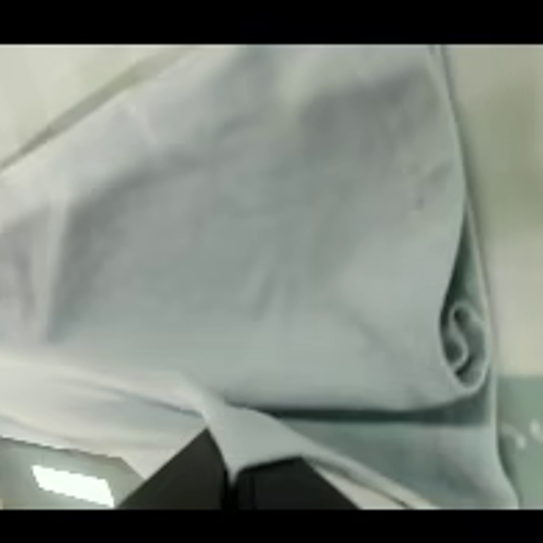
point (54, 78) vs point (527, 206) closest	Point (527, 206).
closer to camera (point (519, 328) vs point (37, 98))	Point (519, 328).
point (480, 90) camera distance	19.2 cm.
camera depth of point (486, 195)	19.8 cm.
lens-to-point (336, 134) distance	22.4 cm.
